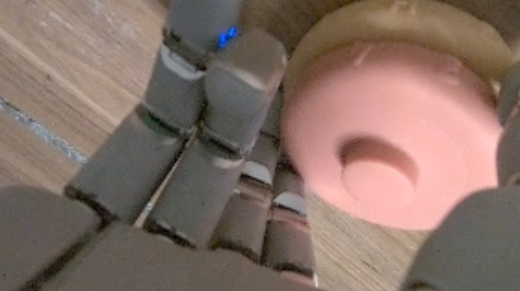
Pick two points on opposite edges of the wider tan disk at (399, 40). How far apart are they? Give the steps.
Real size ≈ 6.4 cm
Edge pixels: (301, 41), (503, 39)
Apparent size = √((503 - 301)² + (41 - 39)²) = 202 px
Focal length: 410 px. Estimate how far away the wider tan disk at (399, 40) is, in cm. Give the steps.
Distance = focal length × real size / apparent size = 410 × 6.4 / 202 = 13.0 cm
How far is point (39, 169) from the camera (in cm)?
35.8
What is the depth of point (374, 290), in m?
0.30
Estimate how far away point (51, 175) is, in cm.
35.9
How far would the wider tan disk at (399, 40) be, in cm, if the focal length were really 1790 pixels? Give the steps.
Distance = focal length × real size / apparent size = 1790 × 6.4 / 202 = 56.7 cm
